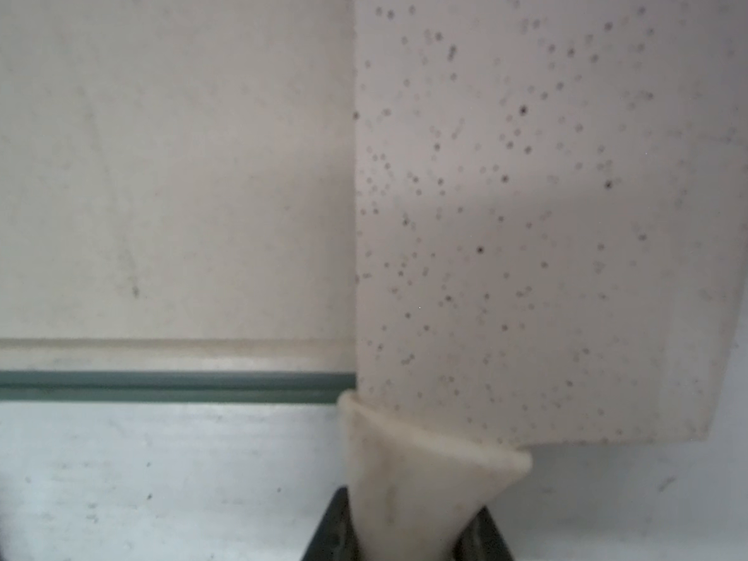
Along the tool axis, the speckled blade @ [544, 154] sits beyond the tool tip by 0.011 m.
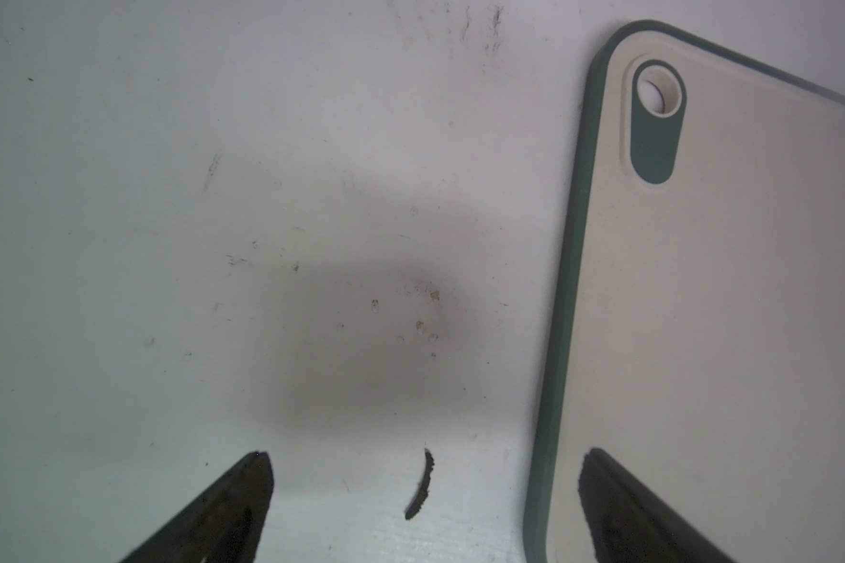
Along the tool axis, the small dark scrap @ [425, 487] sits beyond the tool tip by 0.022 m.
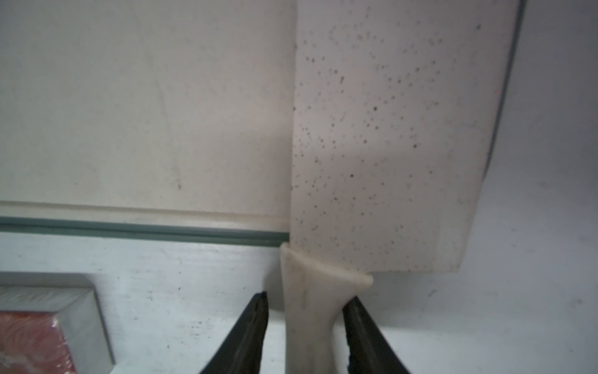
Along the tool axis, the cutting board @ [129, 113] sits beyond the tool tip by 0.018 m.
